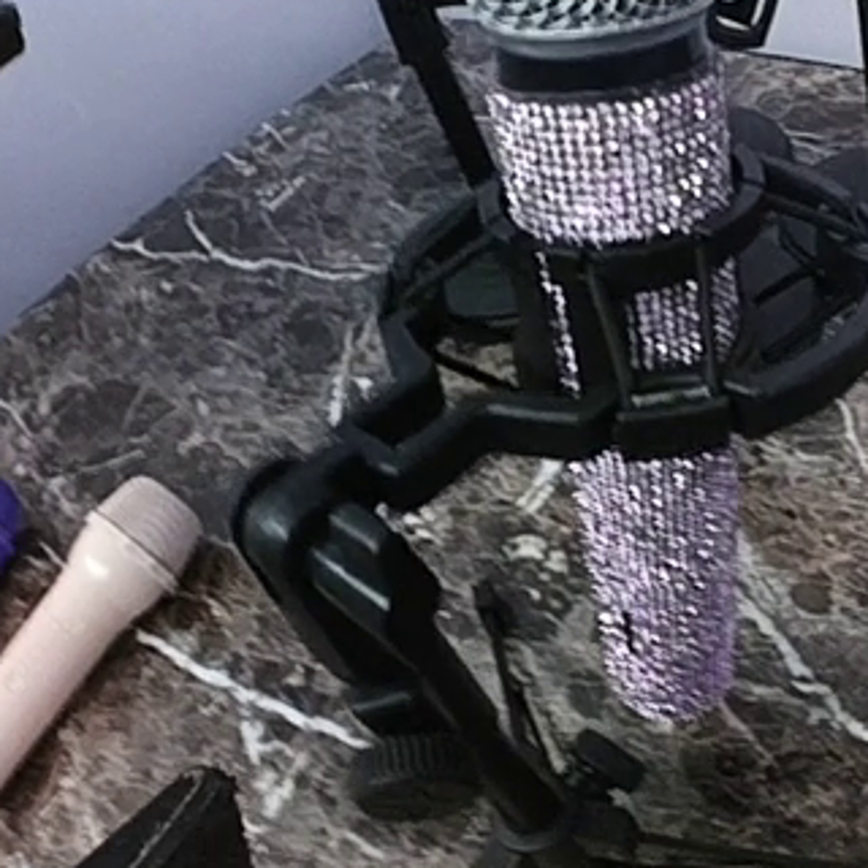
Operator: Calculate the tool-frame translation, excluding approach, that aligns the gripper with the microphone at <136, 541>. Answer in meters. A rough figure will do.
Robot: left by 0.18 / down by 0.14
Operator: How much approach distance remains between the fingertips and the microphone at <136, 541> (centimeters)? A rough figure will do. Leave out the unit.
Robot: 22
